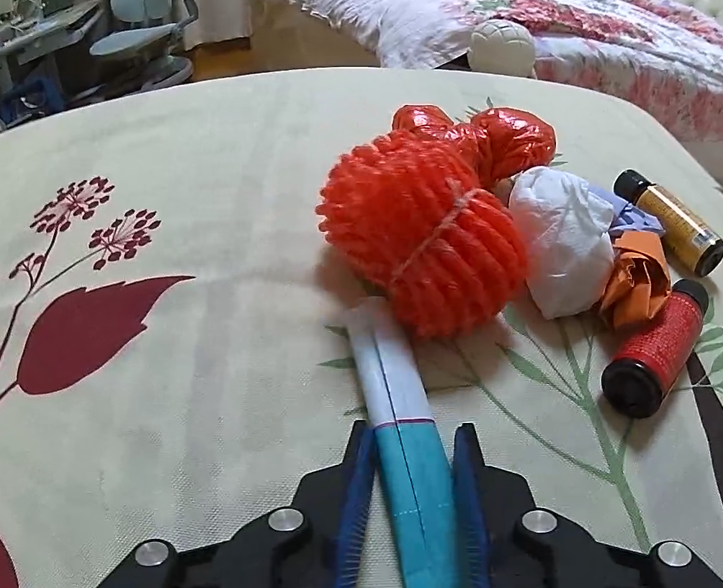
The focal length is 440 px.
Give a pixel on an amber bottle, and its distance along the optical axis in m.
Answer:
[674, 217], 0.177 m

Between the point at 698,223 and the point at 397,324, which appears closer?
the point at 397,324

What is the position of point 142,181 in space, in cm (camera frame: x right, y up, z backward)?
(-12.5, 6.5, -22.6)

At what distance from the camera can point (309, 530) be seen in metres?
0.074

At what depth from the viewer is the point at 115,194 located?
220mm

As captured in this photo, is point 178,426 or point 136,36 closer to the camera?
point 178,426

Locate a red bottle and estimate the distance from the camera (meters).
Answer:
(656, 354), 0.118 meters

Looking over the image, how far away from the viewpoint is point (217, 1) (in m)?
2.183

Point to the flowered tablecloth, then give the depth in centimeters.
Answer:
(163, 440), 12.3 centimeters

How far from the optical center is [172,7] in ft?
6.082

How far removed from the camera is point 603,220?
0.138 metres

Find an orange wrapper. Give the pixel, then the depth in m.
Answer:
(638, 282), 0.133 m

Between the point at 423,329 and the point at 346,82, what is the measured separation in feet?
0.826

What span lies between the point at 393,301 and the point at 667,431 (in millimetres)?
106

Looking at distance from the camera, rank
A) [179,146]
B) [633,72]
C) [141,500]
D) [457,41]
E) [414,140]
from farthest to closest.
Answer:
[633,72]
[457,41]
[179,146]
[414,140]
[141,500]

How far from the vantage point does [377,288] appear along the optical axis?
6.52 inches

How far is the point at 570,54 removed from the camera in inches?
22.60

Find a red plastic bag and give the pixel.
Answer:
(487, 134)

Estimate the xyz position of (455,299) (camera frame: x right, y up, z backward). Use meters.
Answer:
(0.027, -0.001, -0.128)

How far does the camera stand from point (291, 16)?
1.176 metres

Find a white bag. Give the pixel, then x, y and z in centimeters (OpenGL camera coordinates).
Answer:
(566, 238), at (6.8, 1.9, -13.7)

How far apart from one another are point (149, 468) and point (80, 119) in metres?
0.333

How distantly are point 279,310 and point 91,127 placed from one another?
10.71 inches
